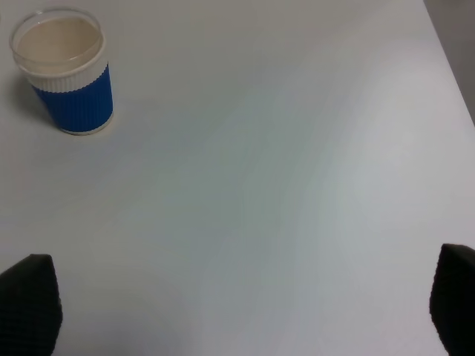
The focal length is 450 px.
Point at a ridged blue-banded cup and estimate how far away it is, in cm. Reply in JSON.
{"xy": [58, 42], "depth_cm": 38.4}
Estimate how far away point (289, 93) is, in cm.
48.2
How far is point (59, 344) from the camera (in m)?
0.32
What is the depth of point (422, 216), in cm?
39.6
